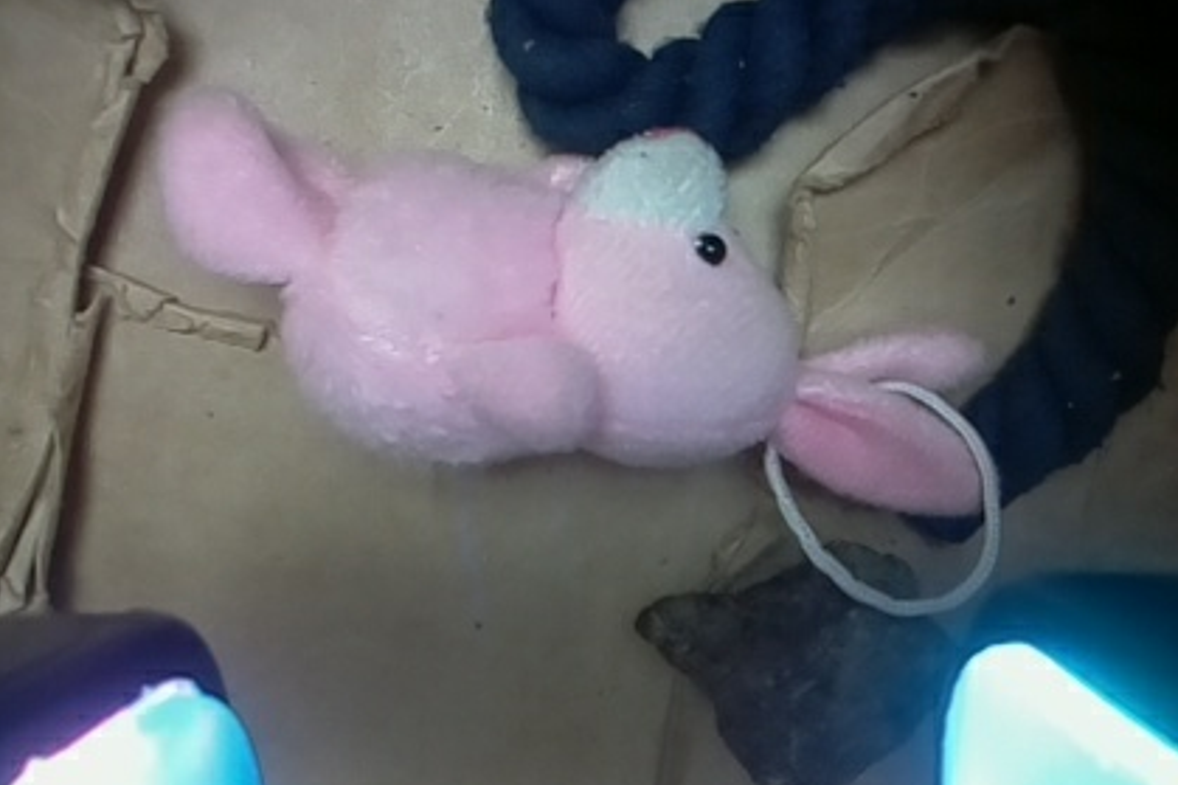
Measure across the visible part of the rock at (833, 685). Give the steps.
Actual size: about 2.8 cm
Opposite edges: (754, 581), (888, 756)
Size in pixels = sqrt((888 - 754)^2 + (756 - 581)^2) = 220 px
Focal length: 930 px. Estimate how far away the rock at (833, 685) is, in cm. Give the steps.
Depth = focal length * actual size / size in pixels = 930 * 2.8 / 220 = 11.8 cm
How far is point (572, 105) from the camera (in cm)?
12.3
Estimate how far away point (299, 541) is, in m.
0.139
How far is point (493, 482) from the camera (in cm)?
14.0
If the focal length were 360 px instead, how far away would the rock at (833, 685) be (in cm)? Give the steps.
Depth = focal length * actual size / size in pixels = 360 * 2.8 / 220 = 4.6 cm
